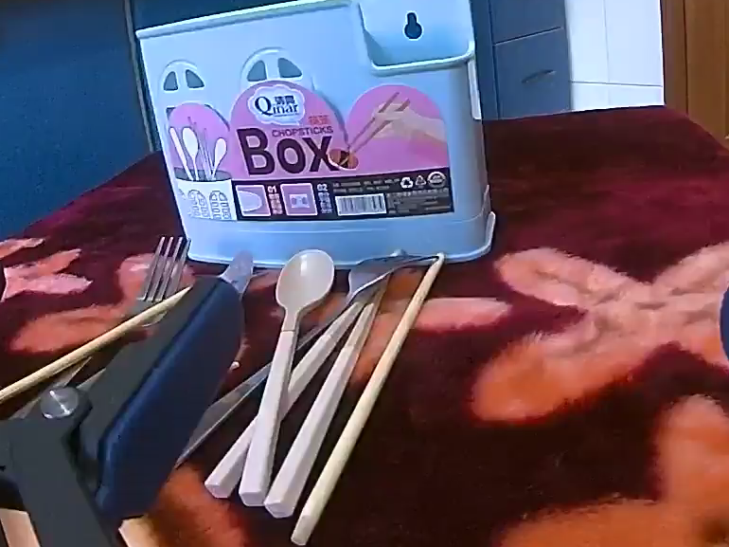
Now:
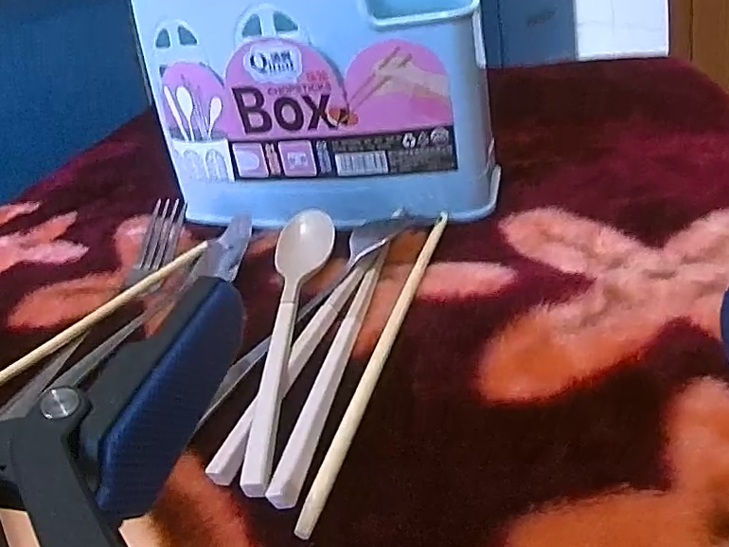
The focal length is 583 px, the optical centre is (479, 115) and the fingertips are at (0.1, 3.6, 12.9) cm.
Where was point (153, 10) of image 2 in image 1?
[161, 53]
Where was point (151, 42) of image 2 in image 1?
[159, 84]
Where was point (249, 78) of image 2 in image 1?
[254, 120]
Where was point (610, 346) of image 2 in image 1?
[601, 370]
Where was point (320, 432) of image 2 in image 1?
[318, 448]
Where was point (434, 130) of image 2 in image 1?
[431, 172]
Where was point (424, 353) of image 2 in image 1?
[420, 379]
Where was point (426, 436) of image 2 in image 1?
[423, 452]
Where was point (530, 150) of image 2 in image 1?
[525, 196]
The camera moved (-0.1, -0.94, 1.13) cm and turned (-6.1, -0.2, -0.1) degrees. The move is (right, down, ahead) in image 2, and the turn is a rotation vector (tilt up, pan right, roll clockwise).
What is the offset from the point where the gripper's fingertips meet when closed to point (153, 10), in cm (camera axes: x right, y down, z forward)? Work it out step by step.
Match in image 1: (161, 53)
Lens distortion: too large to triangulate
Estimated depth: about 27.1 cm
Right of the camera: about -17.3 cm
Down from the camera: about -5.6 cm
Offset = (right, down, depth) - fingertips = (-17.3, -5.6, 27.1) - (0.1, 3.6, 12.9) = (-17.4, -9.2, 14.2) cm
Between the fingers? no
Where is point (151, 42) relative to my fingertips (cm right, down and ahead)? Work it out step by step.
Match in image 1: (159, 84)
Lens distortion: too large to triangulate
Estimated depth: about 27.9 cm
Right of the camera: about -17.8 cm
Down from the camera: about -4.0 cm
Offset = (right, down, depth) - fingertips = (-17.8, -4.0, 27.9) - (0.1, 3.6, 12.9) = (-17.9, -7.6, 15.0) cm
Between the fingers? no
